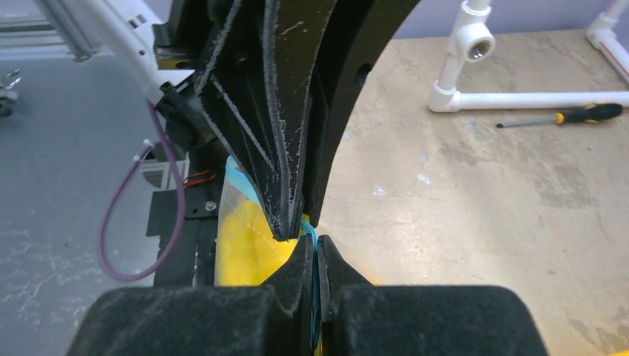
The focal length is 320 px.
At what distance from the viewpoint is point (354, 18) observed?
0.343 ft

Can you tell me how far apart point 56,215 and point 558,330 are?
63.1 centimetres

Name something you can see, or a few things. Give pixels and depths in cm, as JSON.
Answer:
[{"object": "screwdriver", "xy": [571, 115], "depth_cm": 50.7}]

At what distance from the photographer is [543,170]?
0.473m

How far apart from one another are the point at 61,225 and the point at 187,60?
1.333ft

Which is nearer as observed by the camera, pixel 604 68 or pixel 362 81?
pixel 362 81

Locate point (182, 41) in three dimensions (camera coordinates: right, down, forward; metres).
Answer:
(-0.057, -0.058, 0.132)

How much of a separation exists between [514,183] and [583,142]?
6.08 inches

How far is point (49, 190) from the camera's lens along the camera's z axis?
0.439 m

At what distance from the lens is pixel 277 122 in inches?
4.53

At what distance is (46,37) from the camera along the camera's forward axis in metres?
0.615

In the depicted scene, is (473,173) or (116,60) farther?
(116,60)

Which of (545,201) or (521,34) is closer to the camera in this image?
(545,201)

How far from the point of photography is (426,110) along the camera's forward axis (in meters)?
0.531

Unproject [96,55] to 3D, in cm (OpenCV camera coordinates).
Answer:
(-41.1, -23.2, 58.6)

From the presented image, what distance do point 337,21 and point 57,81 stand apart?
0.647 metres

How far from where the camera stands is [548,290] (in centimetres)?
38.2

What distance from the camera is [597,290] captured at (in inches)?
15.06
